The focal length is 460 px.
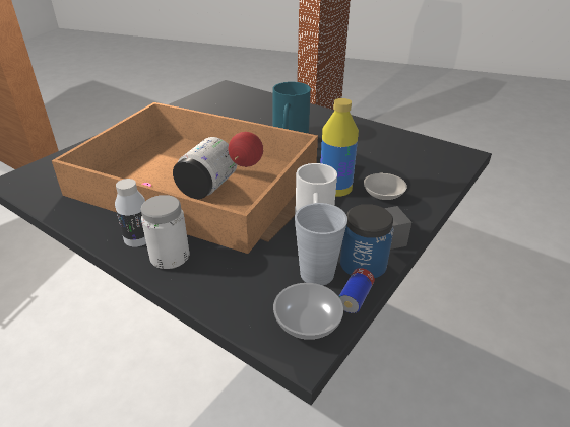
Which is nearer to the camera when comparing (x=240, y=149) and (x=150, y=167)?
(x=240, y=149)

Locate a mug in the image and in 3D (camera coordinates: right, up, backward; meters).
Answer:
[292, 105], at (0.015, 0.232, -0.999)

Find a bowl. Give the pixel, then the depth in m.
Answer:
(384,186), 0.903 m

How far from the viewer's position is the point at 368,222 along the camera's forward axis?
655mm

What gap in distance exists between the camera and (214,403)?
1.272 meters

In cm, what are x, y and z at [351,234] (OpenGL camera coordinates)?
(9.4, -3.0, -66.2)

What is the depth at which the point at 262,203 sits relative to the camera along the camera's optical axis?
0.746 meters

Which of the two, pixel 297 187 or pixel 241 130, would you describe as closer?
pixel 297 187

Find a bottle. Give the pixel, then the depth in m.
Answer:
[340,145], 0.814 m

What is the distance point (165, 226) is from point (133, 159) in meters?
0.380

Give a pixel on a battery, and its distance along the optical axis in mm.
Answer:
(356,290), 635 mm

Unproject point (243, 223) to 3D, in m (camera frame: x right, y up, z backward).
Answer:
(-0.064, -0.016, -0.711)

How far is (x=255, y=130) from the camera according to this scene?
0.970 meters

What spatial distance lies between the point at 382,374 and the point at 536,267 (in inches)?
31.66

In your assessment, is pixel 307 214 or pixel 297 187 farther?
pixel 297 187

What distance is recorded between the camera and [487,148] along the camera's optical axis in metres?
2.497

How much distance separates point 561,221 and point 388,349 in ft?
3.530

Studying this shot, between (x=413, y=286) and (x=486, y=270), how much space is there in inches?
11.88

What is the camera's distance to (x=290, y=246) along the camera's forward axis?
2.489 ft

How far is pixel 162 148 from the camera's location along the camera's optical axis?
3.362ft

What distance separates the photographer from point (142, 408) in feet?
4.124
